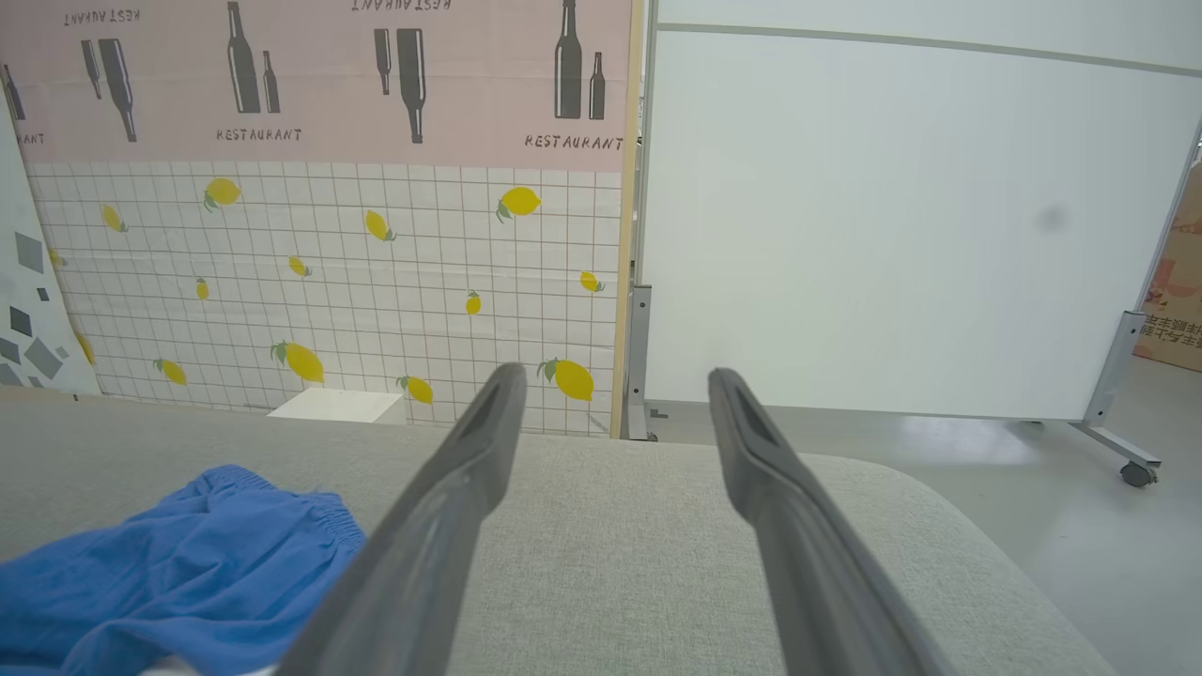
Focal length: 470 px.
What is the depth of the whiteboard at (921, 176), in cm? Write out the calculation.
Actual size ≈ 76.7 cm
Opposite edges: (909, 412), (929, 48)
Size in the image = √((929 − 909)² + (412 − 48)²) = 365 px
Distance = focal length × actual size ÷ size in the image = 470 × 76.7 ÷ 365 = 98.8 cm
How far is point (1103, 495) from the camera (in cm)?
91.3
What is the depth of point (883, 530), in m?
0.35
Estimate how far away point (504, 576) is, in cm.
29.2
